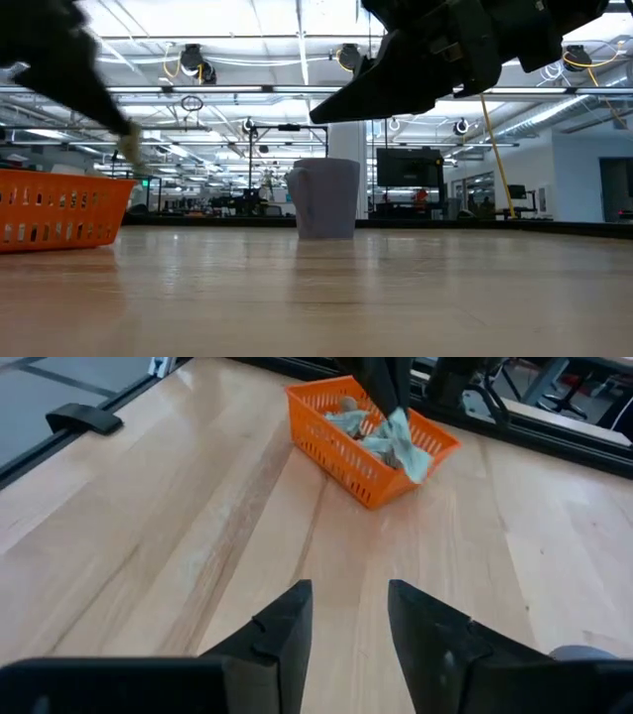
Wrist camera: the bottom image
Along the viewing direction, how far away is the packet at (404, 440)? 22.1 cm
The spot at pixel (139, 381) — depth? 36.9 cm
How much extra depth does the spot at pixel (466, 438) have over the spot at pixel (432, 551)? 17.0 cm
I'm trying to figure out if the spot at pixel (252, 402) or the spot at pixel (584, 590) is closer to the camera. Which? the spot at pixel (584, 590)
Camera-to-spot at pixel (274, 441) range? 34.7 cm
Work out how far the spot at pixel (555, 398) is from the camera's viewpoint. 279.8 cm
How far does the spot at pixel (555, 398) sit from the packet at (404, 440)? 348.5 cm
